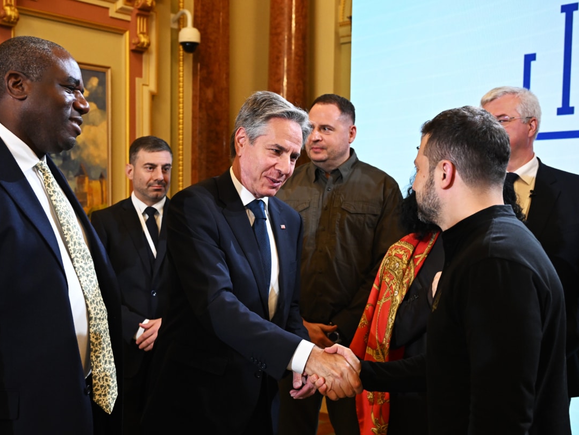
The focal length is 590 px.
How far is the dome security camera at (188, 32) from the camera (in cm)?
484.4
